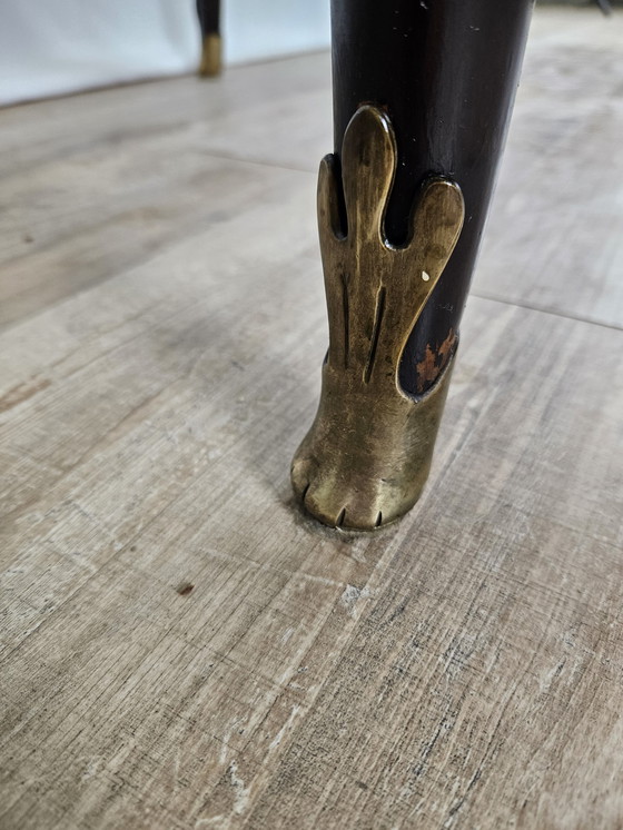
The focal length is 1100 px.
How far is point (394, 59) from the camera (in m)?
0.246
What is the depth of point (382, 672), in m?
0.271
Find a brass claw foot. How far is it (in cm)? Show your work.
Location: (372, 336)
Edge pixels: (362, 526), (385, 116)
Apparent span = sqrt((385 - 362)^2 + (526 - 116)^2) = 411 px
Real span: about 10.5 cm
Depth = focal length * real span / apparent span = 1100 * 10.5 / 411 = 28.1 cm
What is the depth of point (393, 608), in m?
0.287
